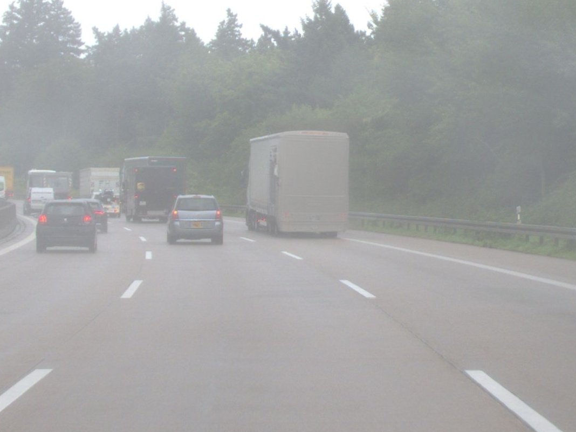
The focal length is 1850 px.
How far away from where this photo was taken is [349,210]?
67872 mm

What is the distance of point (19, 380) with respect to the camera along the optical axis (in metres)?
15.2

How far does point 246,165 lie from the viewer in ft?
222

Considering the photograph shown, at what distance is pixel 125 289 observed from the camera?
1140 inches

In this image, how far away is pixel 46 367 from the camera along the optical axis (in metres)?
16.3

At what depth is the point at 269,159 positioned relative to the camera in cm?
6776

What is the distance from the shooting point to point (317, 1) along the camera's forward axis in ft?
221

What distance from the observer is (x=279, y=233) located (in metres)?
67.7

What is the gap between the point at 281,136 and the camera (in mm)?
67765
